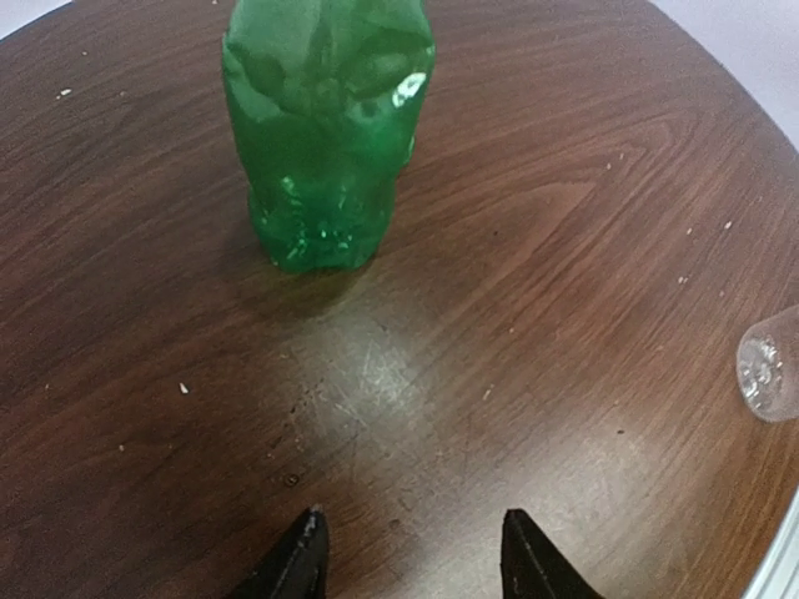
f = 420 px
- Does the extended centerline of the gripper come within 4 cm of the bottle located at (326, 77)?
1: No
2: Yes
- 1
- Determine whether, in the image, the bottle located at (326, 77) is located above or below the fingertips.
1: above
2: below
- 1
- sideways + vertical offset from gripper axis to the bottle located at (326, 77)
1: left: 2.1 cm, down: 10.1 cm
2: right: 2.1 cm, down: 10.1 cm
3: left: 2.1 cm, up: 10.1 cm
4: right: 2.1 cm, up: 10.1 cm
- 3
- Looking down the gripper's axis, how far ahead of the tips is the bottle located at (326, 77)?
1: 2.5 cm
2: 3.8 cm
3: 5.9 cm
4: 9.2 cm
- 2
